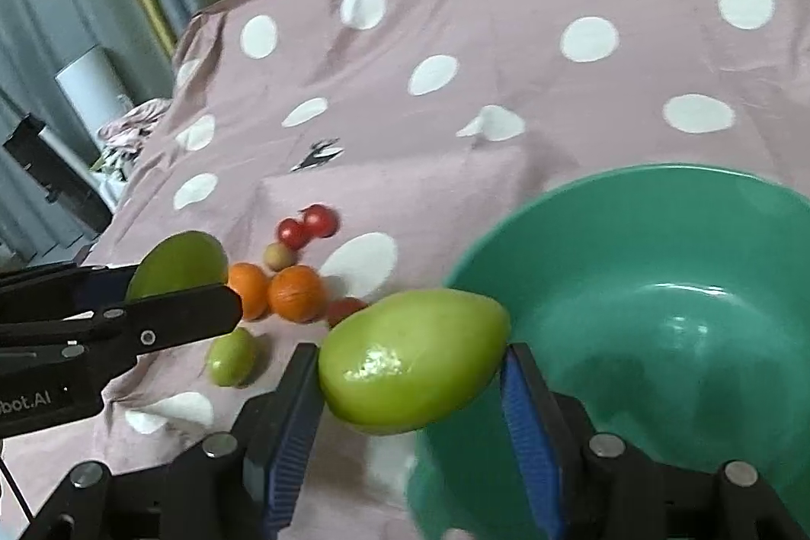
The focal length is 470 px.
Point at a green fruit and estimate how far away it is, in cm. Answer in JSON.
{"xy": [412, 358], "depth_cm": 10.2}
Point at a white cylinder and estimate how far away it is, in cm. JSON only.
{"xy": [91, 82], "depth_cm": 100.6}
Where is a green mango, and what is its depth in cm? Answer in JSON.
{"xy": [230, 354], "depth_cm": 29.7}
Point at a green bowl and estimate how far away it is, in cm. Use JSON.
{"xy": [717, 323], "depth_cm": 21.2}
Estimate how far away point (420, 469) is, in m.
0.149
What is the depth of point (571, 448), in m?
0.075
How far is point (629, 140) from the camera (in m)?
0.361
